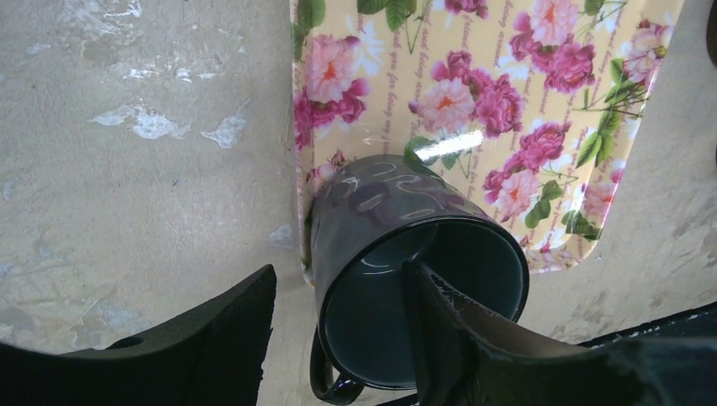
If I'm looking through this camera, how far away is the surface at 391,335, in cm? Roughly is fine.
18
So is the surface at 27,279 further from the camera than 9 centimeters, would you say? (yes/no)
Yes
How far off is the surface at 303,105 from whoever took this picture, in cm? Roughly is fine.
18
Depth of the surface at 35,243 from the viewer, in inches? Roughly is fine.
7
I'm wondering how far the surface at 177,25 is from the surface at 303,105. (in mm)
66
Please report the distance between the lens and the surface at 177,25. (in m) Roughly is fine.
0.16
